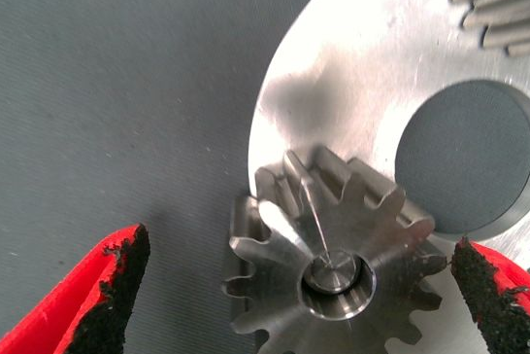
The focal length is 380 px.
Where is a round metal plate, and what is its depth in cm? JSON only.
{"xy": [378, 43], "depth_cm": 10.6}
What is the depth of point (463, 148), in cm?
12.0
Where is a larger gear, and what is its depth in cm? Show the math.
Position in the image: (332, 289)
Edge pixels: (235, 211), (421, 335)
Size in pixels = √((421 - 235)² + (335 - 211)²) = 224 px
True size ≈ 5.4 cm
Distance from the camera = focal length × true size / size in pixels = 380 × 5.4 / 224 = 9.2 cm
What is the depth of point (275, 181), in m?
0.099
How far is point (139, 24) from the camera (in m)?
0.106
